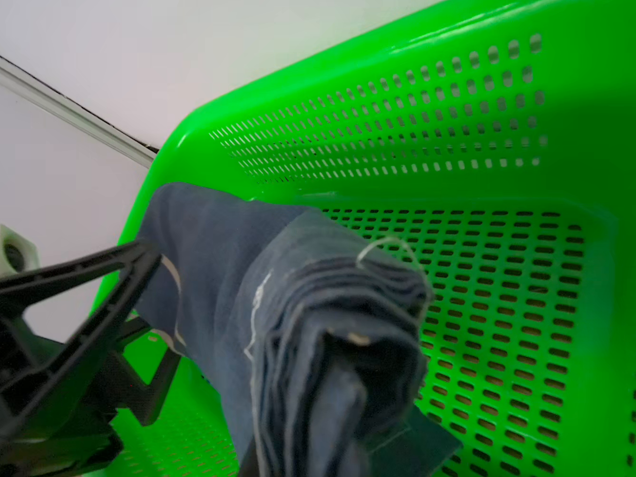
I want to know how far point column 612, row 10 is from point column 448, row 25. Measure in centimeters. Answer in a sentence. That's roughly 5.2 cm.
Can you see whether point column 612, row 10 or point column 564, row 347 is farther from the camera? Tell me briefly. Point column 564, row 347, by depth.
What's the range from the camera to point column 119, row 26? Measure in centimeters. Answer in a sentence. It's roughly 27.5 cm from the lens.
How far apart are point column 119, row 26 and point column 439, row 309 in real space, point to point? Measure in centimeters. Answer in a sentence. I get 34.5 cm.
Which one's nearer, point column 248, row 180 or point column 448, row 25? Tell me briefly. Closer: point column 448, row 25
